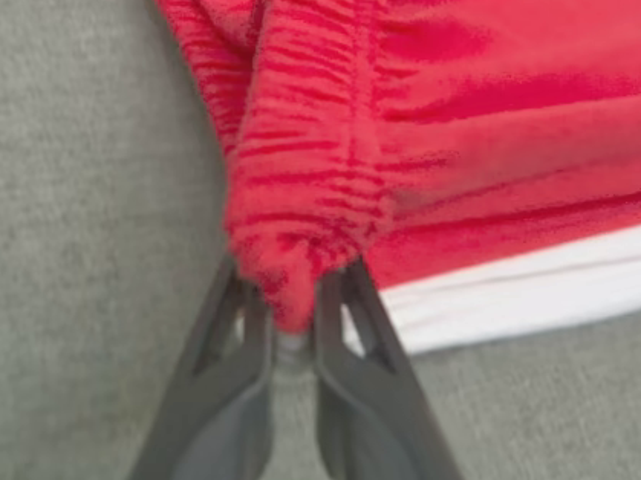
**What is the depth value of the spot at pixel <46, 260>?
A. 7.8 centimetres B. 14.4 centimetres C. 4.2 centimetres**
B.

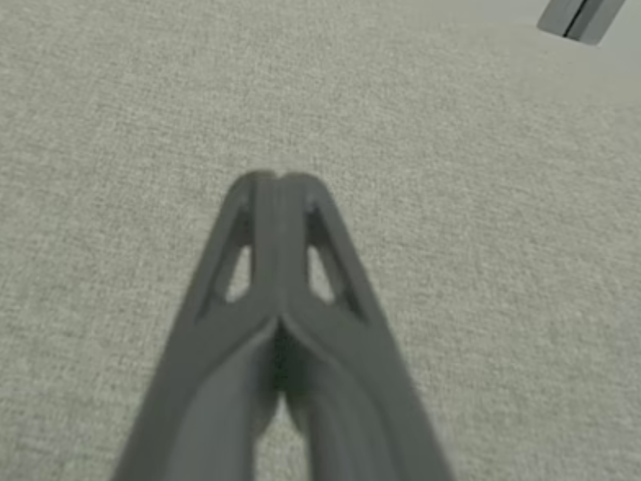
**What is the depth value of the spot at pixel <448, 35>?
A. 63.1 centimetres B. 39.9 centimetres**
B.

